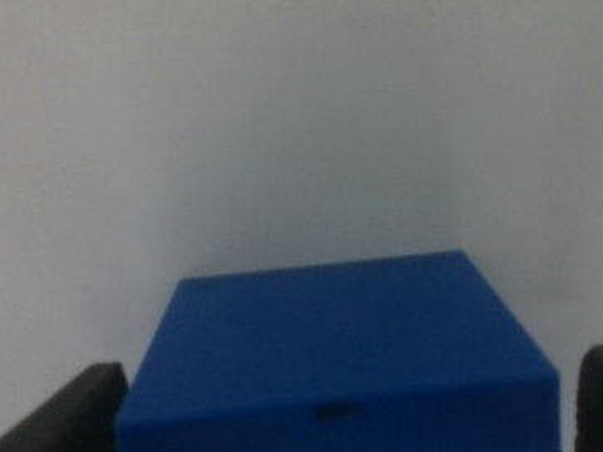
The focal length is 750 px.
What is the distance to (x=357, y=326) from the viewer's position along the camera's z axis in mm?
110

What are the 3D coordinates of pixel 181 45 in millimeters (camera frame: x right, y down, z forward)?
(-20, -30, 128)

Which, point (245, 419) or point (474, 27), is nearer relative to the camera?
point (245, 419)

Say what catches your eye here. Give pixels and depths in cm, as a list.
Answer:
- blue cube (339,379): 9.5 cm

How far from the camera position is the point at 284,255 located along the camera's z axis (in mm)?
135

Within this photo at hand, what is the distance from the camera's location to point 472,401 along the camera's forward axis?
92 millimetres

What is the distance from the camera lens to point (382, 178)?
132mm

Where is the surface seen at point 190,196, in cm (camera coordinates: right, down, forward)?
(-1.9, -0.5, 13.3)

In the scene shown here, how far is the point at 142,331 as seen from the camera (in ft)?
0.454

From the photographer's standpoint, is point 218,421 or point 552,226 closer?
point 218,421

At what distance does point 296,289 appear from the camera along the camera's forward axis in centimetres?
12.7

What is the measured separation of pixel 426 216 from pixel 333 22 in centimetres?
3.8

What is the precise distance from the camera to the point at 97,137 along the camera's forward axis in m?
0.131

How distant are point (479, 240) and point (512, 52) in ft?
0.110

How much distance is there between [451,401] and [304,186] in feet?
0.174

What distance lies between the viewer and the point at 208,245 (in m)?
0.135
